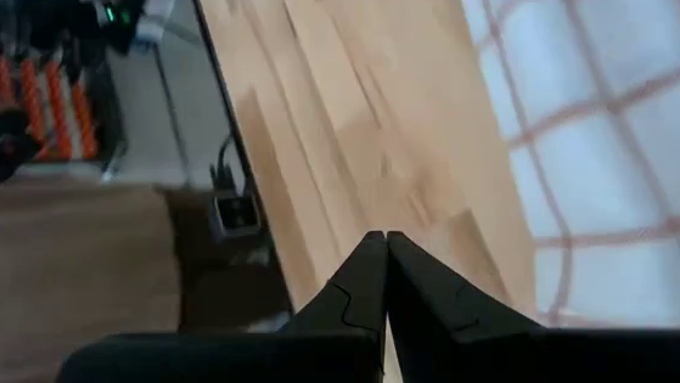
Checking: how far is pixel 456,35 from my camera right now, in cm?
roughly 24.8 centimetres
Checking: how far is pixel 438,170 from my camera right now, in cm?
roughly 26.8 centimetres
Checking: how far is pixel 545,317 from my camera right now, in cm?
roughly 21.5 centimetres
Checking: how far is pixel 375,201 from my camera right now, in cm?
roughly 31.1 centimetres
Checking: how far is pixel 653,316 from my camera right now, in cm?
roughly 17.1 centimetres
